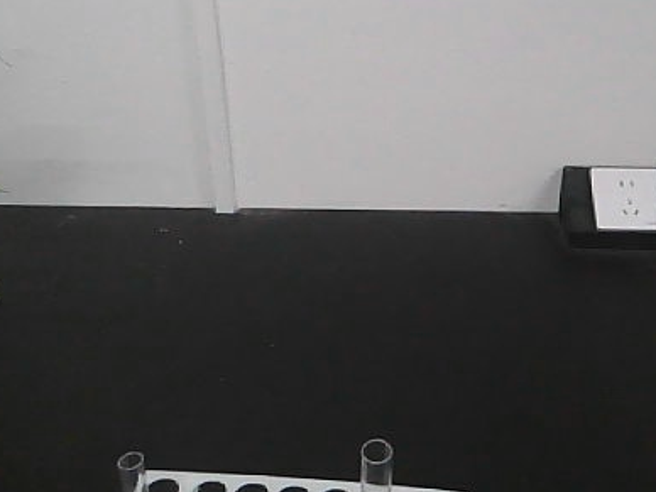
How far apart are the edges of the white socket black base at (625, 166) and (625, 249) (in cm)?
10.5
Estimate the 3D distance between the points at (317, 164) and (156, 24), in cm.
26.0
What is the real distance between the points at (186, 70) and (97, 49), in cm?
11.2
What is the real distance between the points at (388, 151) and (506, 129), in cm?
15.2
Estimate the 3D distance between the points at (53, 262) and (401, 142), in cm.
44.3
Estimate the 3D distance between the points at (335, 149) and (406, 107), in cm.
10.8
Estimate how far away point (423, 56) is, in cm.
100.3
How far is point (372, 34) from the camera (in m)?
0.995
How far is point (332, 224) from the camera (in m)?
1.058
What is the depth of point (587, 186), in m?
1.014
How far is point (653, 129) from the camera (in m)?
1.029
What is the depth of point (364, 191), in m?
1.082
